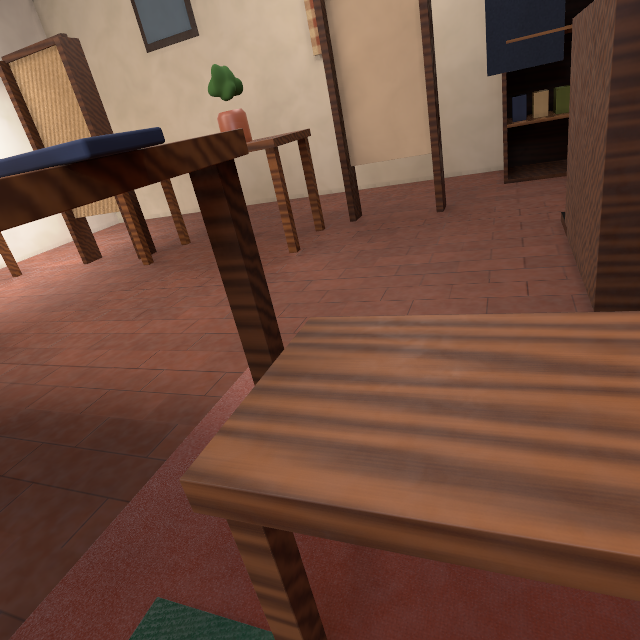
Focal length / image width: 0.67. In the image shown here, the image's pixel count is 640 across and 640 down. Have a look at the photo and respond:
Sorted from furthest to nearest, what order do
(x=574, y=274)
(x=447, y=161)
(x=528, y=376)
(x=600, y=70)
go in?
(x=447, y=161) > (x=574, y=274) > (x=600, y=70) > (x=528, y=376)

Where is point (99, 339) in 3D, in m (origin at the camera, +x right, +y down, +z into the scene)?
(-1.113, 0.098, 2.219)

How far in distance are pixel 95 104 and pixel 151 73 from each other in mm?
1949

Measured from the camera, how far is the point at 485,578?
2.503ft

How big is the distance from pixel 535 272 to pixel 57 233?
5.29 m

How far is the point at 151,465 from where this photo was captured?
4.098ft

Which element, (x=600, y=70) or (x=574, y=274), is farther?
(x=574, y=274)

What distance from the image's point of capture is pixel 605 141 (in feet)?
4.27

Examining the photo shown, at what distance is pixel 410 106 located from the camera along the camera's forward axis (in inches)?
117.17

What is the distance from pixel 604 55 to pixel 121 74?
5.24 meters

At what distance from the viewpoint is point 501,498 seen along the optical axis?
1.202 ft

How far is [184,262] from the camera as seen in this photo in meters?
3.31

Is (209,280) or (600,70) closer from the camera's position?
(600,70)

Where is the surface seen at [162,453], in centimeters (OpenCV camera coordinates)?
(-46.2, 39.2, 128.8)

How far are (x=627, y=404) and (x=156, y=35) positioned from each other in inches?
220.09

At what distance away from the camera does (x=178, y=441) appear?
1.32 meters

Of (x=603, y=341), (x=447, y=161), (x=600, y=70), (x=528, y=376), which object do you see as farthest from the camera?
(x=447, y=161)

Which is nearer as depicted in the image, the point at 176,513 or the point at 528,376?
the point at 528,376

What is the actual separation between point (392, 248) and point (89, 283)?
2277 mm

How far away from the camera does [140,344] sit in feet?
6.75

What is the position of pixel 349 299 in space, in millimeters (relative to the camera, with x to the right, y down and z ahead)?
(138, -96, 2048)

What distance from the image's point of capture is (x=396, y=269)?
2.28 m

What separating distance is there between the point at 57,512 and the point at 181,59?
4.88 m
